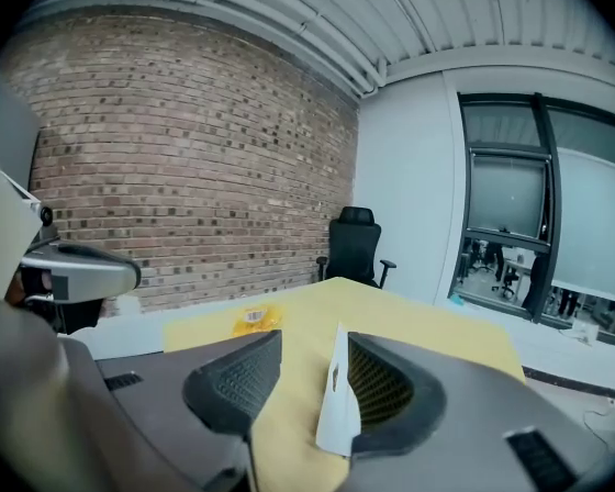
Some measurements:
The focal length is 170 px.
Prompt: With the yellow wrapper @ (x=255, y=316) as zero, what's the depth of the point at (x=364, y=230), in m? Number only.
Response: 1.29

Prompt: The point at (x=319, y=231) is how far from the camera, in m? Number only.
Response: 1.61

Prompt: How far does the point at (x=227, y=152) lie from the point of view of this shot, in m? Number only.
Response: 0.95

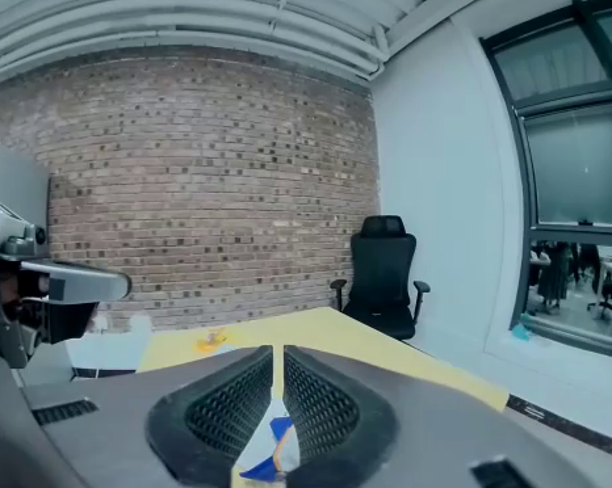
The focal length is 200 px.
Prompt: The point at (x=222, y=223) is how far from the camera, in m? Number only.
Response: 1.23

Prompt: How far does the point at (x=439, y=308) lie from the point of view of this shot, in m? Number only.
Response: 1.37

